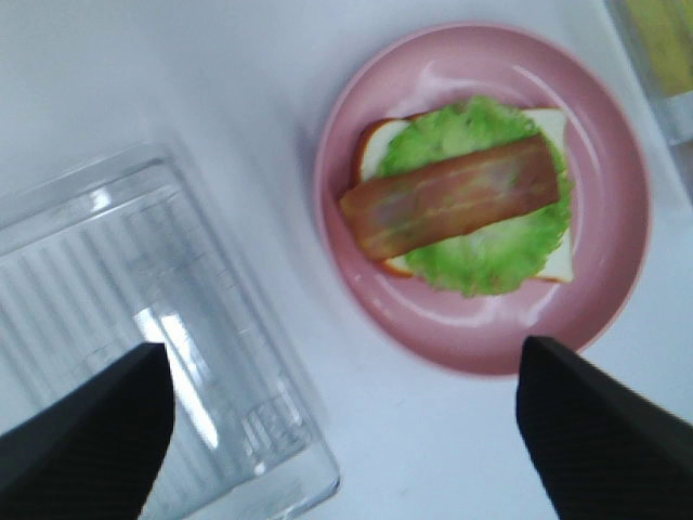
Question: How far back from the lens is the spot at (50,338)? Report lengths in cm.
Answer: about 28.5 centimetres

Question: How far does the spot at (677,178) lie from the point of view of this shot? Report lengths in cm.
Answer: about 37.2 centimetres

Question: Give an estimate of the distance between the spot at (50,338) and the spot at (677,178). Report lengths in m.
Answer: about 0.405 metres

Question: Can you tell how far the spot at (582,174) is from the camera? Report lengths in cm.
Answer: about 34.3 centimetres

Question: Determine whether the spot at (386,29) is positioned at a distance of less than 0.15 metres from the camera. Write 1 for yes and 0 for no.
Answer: 0

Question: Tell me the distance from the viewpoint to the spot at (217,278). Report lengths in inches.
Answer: about 11.9 inches

